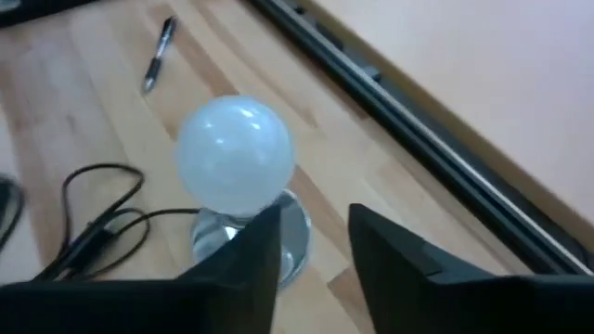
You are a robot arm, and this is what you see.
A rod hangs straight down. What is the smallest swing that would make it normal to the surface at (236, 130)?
18 degrees.
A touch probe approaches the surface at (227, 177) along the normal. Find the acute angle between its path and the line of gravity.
51 degrees.
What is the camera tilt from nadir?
31 degrees.
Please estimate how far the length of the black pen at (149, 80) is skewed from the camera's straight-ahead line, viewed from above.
1 degree.
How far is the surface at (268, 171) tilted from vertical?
33 degrees.
